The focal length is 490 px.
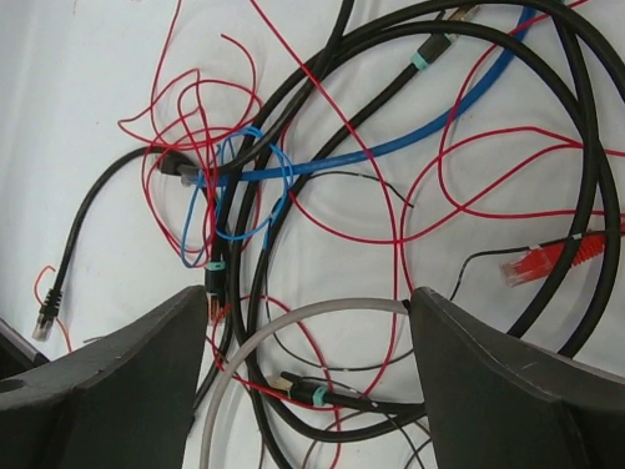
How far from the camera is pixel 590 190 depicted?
0.203m

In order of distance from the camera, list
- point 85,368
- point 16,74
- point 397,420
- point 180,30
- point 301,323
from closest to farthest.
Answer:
point 85,368
point 397,420
point 301,323
point 180,30
point 16,74

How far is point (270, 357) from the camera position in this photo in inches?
12.09

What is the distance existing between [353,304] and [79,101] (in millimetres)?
329

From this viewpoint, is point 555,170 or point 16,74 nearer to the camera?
point 555,170

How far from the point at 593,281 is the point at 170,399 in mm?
194

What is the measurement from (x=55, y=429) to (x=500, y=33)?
0.243 m

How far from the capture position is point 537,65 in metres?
0.224

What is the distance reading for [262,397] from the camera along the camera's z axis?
1.012 ft

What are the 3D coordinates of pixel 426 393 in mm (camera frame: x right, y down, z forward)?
(31, 43, 131)

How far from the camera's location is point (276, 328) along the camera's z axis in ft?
0.880

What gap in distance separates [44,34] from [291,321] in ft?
1.298

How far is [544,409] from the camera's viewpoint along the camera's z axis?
0.208ft

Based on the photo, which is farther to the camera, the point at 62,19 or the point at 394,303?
the point at 62,19

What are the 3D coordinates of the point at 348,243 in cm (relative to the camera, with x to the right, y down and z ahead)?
(2.1, 0.6, 28.5)

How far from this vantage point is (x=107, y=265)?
1.304ft

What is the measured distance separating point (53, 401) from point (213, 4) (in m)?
0.344

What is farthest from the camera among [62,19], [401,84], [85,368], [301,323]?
[62,19]

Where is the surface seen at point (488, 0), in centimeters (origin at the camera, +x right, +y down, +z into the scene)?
(8.4, -11.1, 23.2)

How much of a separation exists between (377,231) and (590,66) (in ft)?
0.424

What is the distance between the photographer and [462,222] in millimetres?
251

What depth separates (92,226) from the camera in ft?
1.345

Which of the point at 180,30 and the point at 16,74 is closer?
the point at 180,30
